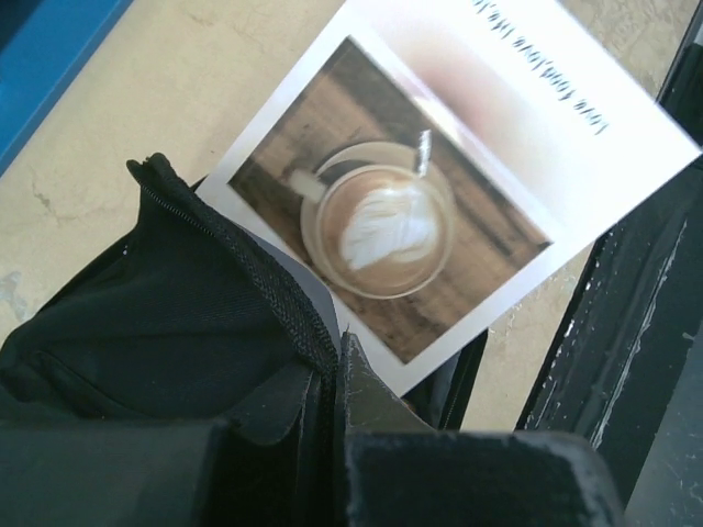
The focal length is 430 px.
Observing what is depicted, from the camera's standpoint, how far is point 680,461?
0.380 metres

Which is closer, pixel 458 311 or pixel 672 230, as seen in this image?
pixel 458 311

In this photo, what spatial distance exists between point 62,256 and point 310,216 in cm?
28.4

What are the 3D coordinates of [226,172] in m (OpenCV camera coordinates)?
(-0.069, -0.049, 0.223)

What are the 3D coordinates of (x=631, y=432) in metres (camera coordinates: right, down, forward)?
(0.245, 0.148, 0.381)

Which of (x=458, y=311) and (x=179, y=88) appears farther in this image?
(x=179, y=88)

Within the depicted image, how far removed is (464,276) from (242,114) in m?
0.293

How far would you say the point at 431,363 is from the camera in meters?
0.221

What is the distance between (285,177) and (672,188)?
1.328 ft

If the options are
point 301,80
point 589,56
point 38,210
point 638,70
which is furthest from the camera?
point 638,70

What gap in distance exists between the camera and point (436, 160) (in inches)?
7.78

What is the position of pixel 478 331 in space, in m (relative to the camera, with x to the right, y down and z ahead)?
(0.059, 0.032, 0.211)

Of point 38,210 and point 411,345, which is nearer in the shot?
point 411,345

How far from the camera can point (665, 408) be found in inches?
15.18

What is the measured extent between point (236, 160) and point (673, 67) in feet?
1.541

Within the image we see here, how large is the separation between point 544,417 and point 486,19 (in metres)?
0.333

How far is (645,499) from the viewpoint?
373mm

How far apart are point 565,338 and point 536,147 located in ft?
0.864

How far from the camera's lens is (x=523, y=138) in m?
0.187

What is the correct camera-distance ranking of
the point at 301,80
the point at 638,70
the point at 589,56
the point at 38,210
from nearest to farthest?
the point at 589,56 < the point at 301,80 < the point at 38,210 < the point at 638,70

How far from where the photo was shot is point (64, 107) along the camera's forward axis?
15.41 inches

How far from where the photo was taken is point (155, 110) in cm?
39.7

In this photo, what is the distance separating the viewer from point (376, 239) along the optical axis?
0.693 feet
